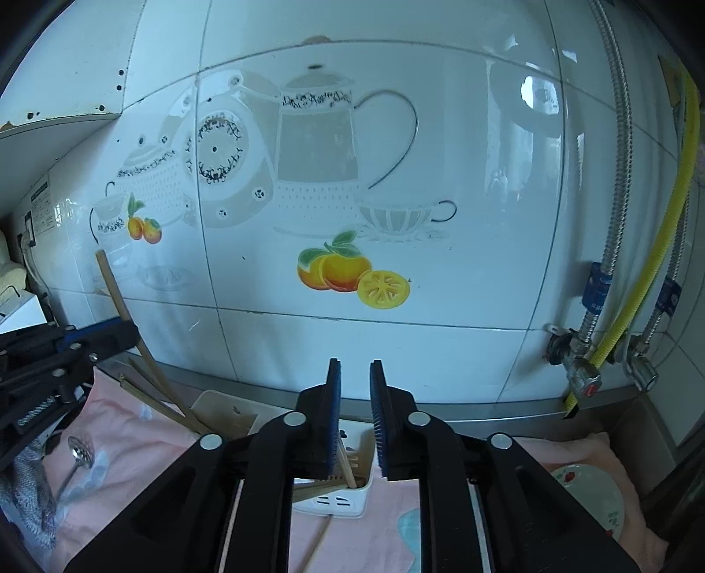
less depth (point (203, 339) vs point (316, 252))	point (316, 252)
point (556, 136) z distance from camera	0.15 m
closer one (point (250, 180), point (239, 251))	point (250, 180)
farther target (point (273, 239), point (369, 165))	point (273, 239)
